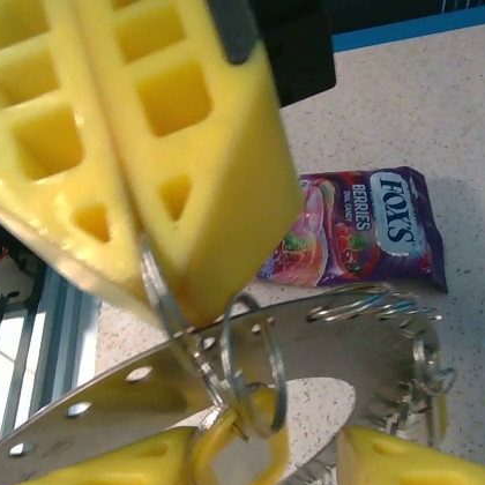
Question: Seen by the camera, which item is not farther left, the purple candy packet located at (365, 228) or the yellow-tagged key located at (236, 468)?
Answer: The purple candy packet

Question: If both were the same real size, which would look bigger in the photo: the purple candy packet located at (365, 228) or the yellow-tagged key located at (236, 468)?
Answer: The yellow-tagged key

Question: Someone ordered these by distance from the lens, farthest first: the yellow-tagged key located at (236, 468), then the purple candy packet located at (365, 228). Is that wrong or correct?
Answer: Wrong

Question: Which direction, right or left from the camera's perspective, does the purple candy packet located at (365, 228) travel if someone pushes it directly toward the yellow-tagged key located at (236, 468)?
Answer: Left

